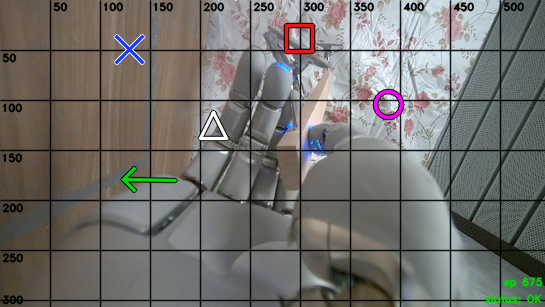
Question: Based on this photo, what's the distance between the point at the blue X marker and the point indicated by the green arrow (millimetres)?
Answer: 188

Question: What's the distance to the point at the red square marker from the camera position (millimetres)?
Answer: 597

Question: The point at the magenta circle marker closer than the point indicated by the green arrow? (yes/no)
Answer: no

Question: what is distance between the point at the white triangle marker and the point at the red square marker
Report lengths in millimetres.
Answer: 379

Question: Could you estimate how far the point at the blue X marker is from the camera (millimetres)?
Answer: 273

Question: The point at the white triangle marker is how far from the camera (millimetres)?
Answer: 639

